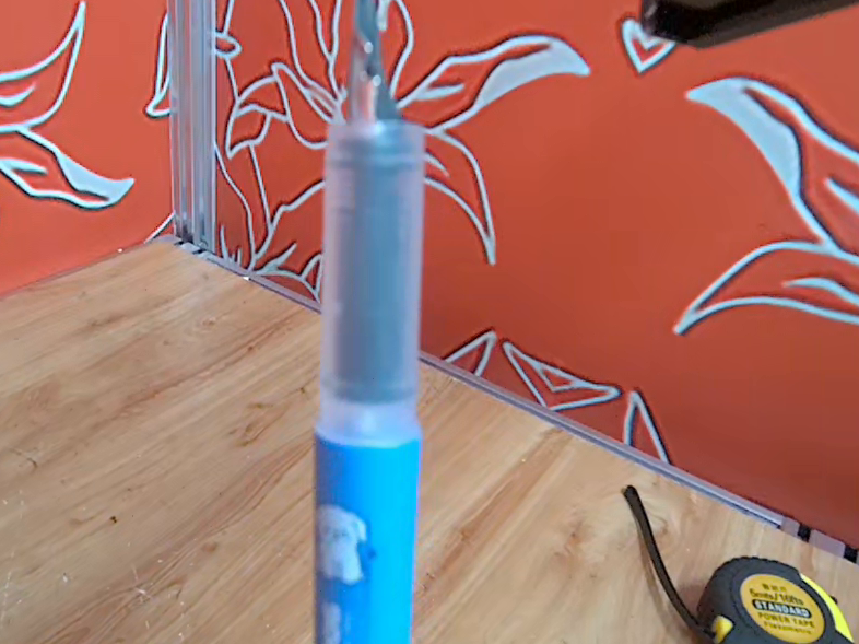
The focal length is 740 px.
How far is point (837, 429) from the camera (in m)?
0.538
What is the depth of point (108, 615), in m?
0.392
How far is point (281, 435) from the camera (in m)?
0.529
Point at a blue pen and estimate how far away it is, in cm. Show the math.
Pixel: (368, 435)
Edge pixels: (317, 503), (417, 504)
Span in the image = √((417 - 317)² + (504 - 503)²) = 100 px
True span ≈ 1.1 cm
Depth = focal length · true span / span in the image = 740 · 1.1 / 100 = 8.1 cm
